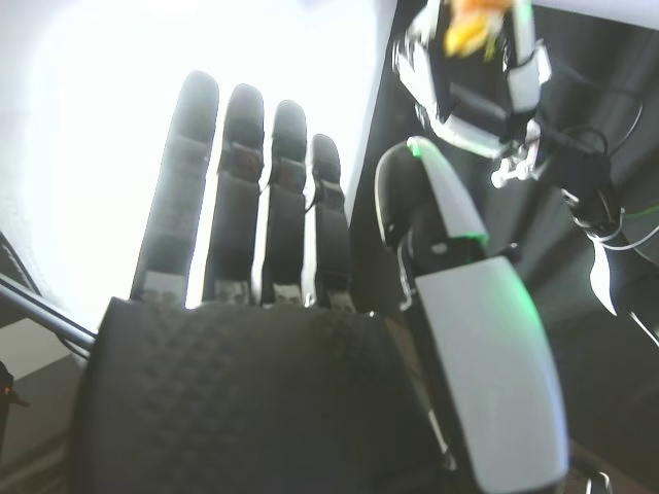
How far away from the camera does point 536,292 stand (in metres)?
1.03

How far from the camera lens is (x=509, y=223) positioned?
38.43 inches

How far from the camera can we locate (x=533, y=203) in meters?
0.92

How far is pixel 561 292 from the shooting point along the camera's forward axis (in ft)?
3.27
